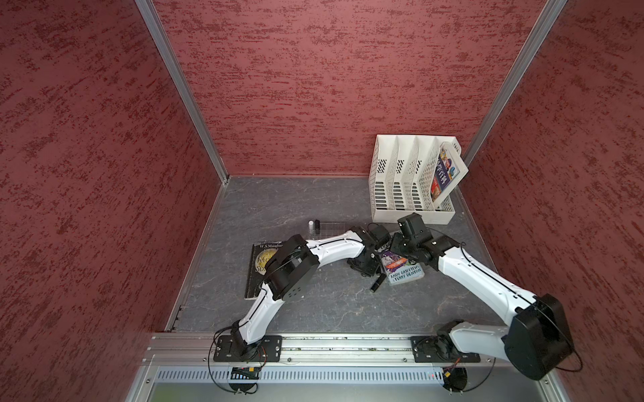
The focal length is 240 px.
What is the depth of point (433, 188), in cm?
105.7
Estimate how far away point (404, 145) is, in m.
1.06
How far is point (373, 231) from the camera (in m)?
0.76
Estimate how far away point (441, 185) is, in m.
1.01
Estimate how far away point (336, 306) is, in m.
0.84
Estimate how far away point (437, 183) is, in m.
1.04
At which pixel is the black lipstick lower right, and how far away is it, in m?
(374, 287), 0.867 m
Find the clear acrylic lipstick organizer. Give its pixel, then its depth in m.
(327, 231), 1.012 m
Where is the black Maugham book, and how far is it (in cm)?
(259, 252), 94.8 cm
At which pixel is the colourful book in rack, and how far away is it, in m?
(447, 169), 0.970 m
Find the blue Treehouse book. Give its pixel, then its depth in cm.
(399, 269), 90.1 cm
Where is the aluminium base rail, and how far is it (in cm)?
(349, 351), 76.0 cm
